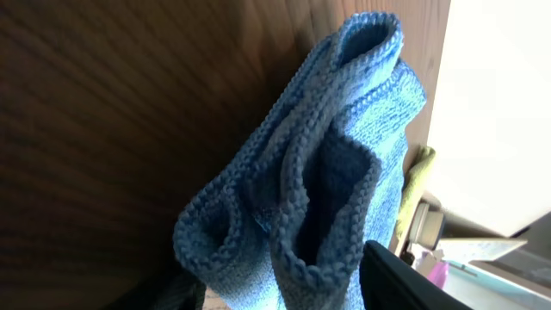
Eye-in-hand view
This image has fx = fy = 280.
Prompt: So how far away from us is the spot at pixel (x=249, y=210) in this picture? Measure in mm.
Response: 75 millimetres

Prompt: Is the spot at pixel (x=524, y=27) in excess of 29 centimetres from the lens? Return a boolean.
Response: True

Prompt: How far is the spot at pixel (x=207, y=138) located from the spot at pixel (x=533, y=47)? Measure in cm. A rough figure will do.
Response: 58 centimetres

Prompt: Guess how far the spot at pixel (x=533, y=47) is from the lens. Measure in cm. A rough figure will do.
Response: 44 centimetres

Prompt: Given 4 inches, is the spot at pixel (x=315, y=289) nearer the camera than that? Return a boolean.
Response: True

